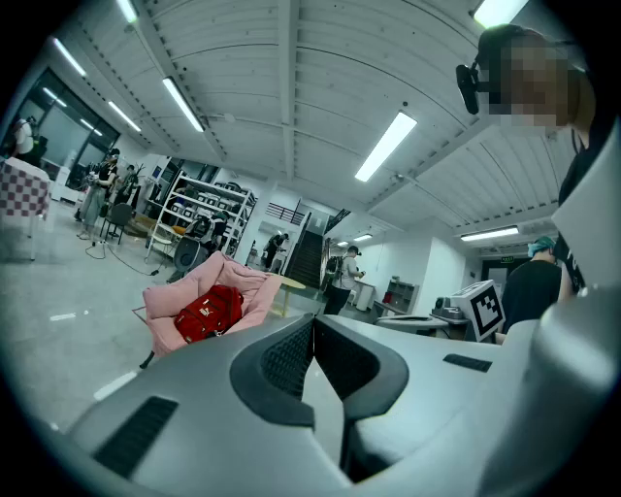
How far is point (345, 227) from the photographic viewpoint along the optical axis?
16.238 feet

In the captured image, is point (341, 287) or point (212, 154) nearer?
point (341, 287)

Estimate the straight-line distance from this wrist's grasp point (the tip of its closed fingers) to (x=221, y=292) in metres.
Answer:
0.98

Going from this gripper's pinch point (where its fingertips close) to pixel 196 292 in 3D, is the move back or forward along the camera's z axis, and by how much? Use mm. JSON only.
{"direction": "forward", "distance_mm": 753}

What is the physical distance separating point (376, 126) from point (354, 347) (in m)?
2.27

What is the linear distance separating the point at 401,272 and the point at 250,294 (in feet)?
11.32

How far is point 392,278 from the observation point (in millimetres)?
3390

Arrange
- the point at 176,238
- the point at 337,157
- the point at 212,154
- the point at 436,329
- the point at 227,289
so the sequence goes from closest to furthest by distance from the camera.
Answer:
1. the point at 436,329
2. the point at 227,289
3. the point at 337,157
4. the point at 176,238
5. the point at 212,154

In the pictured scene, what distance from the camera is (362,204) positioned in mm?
3524

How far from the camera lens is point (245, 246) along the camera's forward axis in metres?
3.11

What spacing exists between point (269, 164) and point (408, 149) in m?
2.93

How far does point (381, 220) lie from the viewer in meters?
3.51

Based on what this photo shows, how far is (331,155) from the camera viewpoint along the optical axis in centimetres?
234.6

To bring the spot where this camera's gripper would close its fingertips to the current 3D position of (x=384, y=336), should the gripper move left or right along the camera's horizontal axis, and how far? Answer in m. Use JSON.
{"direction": "right", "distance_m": 0.035}

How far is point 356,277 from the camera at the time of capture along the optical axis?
2.48 metres

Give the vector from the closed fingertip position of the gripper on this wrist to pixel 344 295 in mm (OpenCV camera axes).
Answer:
(601, 852, 2445)

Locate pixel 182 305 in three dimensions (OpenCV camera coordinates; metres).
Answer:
(-0.799, 0.369, 0.700)

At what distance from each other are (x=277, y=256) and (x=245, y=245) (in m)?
2.21

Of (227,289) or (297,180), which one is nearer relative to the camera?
(227,289)

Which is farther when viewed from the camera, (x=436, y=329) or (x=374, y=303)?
(x=374, y=303)

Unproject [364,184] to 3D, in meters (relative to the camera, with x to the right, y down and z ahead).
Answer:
(1.099, -1.274, 2.822)

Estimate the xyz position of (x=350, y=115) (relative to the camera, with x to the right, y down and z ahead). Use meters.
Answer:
(0.495, -1.654, 1.447)

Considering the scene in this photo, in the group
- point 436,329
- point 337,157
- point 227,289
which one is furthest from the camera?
point 337,157

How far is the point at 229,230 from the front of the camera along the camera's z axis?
2.77 metres

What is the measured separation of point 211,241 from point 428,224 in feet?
13.92

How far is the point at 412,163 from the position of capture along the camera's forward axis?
1780 millimetres

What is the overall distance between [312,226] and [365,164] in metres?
3.59
